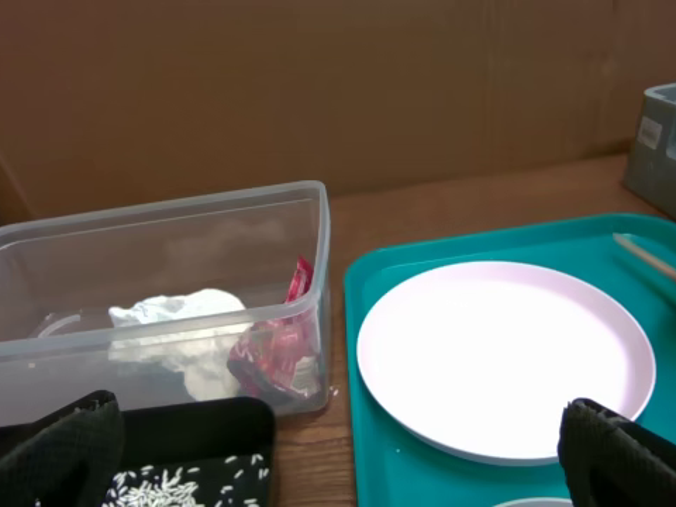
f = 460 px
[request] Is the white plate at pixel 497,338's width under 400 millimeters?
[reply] yes
